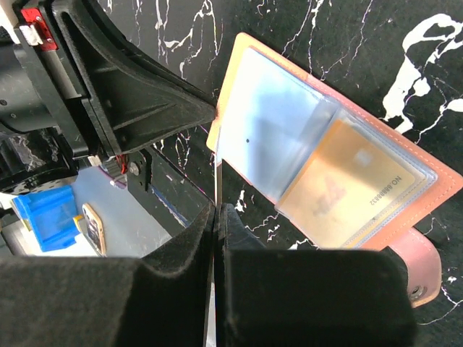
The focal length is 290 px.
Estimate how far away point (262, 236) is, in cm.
26.8
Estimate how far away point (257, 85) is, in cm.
19.5
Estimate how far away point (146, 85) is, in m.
0.194
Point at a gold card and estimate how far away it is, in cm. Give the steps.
Pixel: (349, 180)
Edges: (307, 160), (374, 218)
Apparent span = sqrt((374 - 307)^2 + (218 - 160)^2) = 89 px
Actual span: about 5.4 cm
Distance from the camera = focal length * actual span / apparent span = 290 * 5.4 / 89 = 17.6 cm
